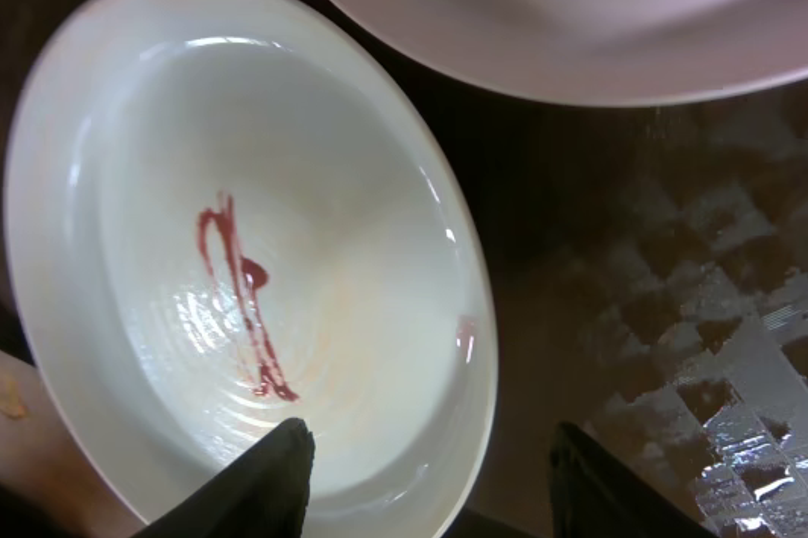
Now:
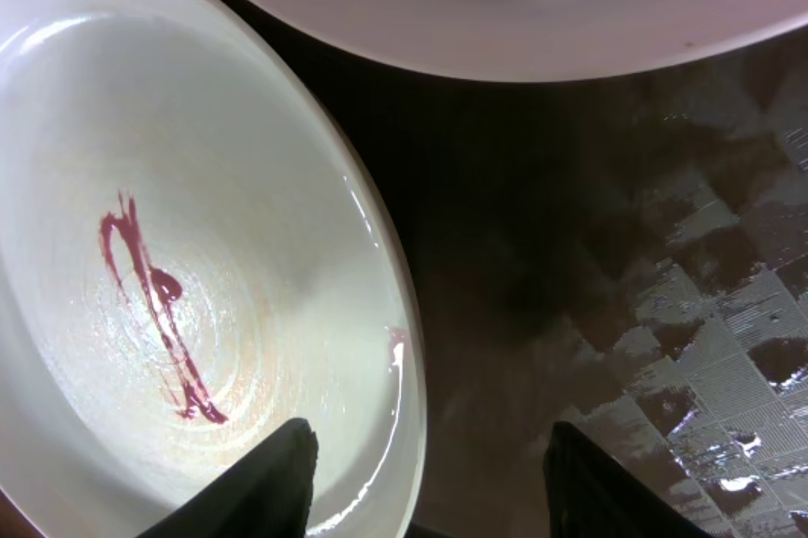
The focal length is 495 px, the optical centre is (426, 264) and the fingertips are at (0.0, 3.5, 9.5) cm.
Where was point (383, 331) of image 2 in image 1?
[453, 318]
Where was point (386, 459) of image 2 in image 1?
[452, 434]
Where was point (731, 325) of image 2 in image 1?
[766, 323]
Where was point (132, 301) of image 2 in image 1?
[221, 288]
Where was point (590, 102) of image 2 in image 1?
[649, 124]
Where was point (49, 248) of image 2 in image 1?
[149, 239]
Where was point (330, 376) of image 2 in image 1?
[398, 361]
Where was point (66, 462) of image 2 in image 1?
[140, 434]
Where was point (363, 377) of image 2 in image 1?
[430, 361]
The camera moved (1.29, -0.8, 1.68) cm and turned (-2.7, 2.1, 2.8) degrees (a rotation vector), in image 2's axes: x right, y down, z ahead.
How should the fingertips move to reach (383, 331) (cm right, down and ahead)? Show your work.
Match in image 1: (453, 318)
Lens distortion: small
Without the rotation = (453, 318) rotated by (2.7, -2.1, -2.8) degrees = (437, 294)
Shift in x = 437 - 383 = 54 px
Pixels from centre = 437 - 426 = 11 px
Depth = (focal length * move right - pixels from centre * move ahead) / shift = (495 * 1.29 - 11 * 1.68) / 54 = (638.55 - 18.48) / 54 = 620.07 / 54 = 11.5 cm
Right of the camera = (x - centre x) * depth / focal length = (383 - 426) * 11.5 / 495 = -1.0 cm
Down from the camera = (y - centre y) * depth / focal length = (331 - 264) * 11.5 / 495 = 1.6 cm
Offset = (right, down, depth) - fingertips = (-1.0, 1.6, 11.5) - (0.0, 3.5, 9.5) = (-1.0, -1.9, 2.0) cm
Between the fingers? no
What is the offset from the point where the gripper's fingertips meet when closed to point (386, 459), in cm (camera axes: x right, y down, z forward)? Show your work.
Match in image 1: (452, 434)
Lens distortion: small
Without the rotation = (452, 434) rotated by (2.7, -2.1, -2.8) degrees = (441, 407)
Shift in x = 441 - 386 = 55 px
Pixels from centre = 441 - 426 = 15 px
Depth = (focal length * move right - pixels from centre * move ahead) / shift = (495 * 1.29 - 15 * 1.68) / 55 = (638.55 - 25.2) / 55 = 613.35 / 55 = 11.2 cm
Right of the camera = (x - centre x) * depth / focal length = (386 - 426) * 11.2 / 495 = -0.9 cm
Down from the camera = (y - centre y) * depth / focal length = (459 - 264) * 11.2 / 495 = 4.4 cm
Offset = (right, down, depth) - fingertips = (-0.9, 4.4, 11.2) - (0.0, 3.5, 9.5) = (-0.9, 0.9, 1.7) cm
Between the fingers? maybe
